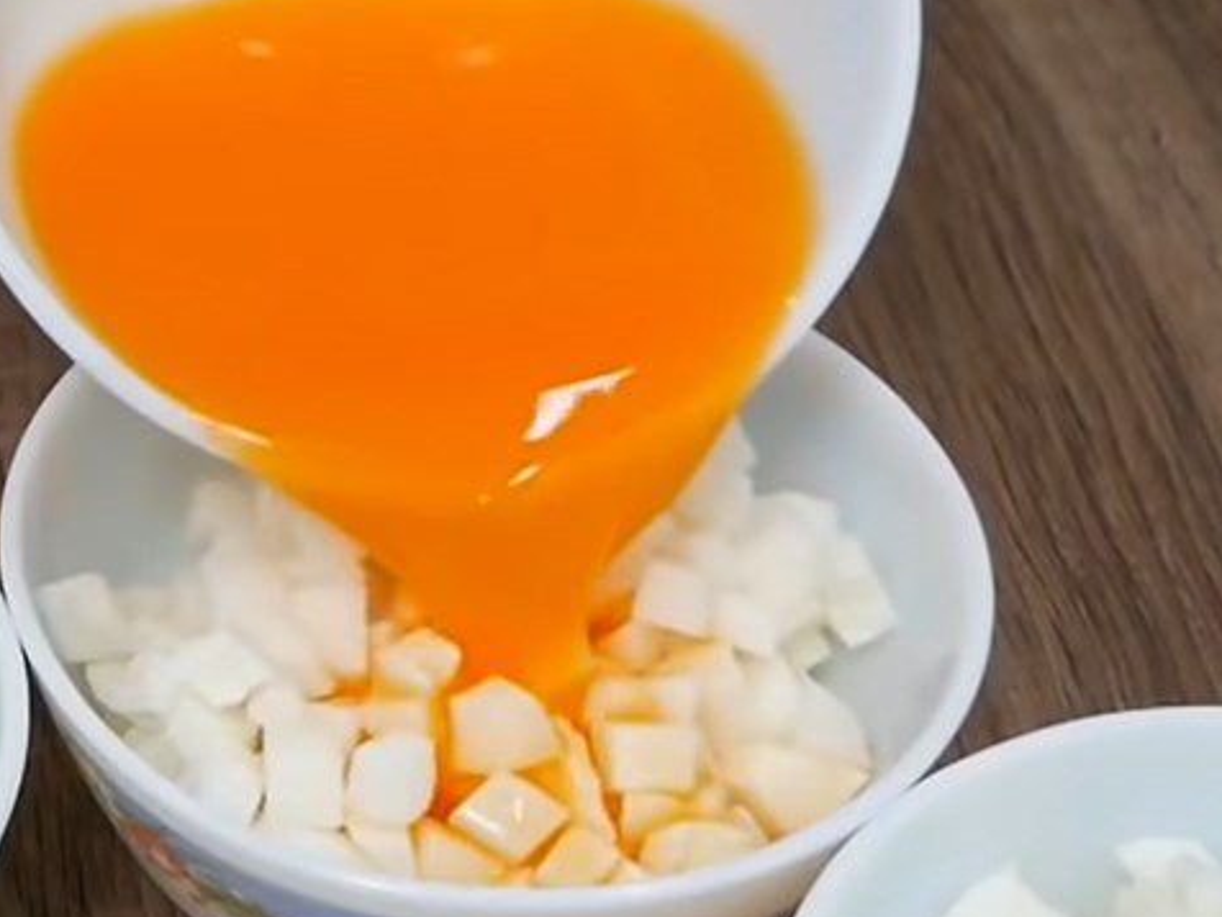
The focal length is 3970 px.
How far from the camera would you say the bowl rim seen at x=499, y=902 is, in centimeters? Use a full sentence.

Looking through the camera, the bowl rim seen at x=499, y=902 is about 43.3 centimeters away.

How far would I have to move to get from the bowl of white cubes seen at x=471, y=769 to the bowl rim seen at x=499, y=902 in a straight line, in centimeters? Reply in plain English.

Straight-line distance, the bowl of white cubes seen at x=471, y=769 to the bowl rim seen at x=499, y=902: 4.1 centimeters.

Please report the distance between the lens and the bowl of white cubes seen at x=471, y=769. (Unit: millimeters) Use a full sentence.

Relative to the camera, the bowl of white cubes seen at x=471, y=769 sits at a depth of 472 millimeters.

